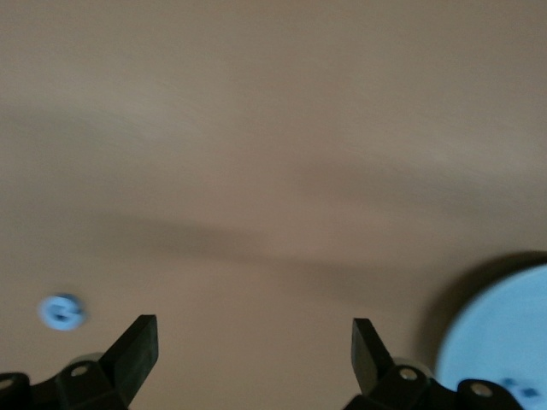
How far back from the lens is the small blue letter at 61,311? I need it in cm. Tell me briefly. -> Roughly 29.3 cm.
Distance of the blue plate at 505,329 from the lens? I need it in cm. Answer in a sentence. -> The camera is 28.3 cm from the blue plate at 505,329.
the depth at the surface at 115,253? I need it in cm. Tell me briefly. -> Roughly 28.7 cm.
